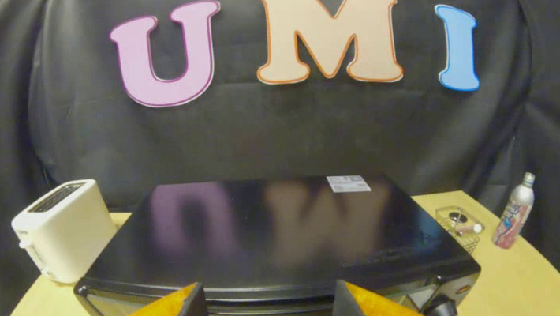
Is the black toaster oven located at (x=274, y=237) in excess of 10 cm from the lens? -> yes
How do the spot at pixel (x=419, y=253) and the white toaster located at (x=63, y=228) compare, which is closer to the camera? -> spot at pixel (x=419, y=253)
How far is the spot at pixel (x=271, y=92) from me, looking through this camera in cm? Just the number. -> 58.6
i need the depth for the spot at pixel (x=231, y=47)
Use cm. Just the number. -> 54.4
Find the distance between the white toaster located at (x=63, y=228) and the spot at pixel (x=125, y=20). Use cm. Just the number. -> 59.9
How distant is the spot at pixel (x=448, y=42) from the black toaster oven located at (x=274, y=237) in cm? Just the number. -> 73.7
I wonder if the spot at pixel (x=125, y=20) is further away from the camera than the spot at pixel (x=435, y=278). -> yes
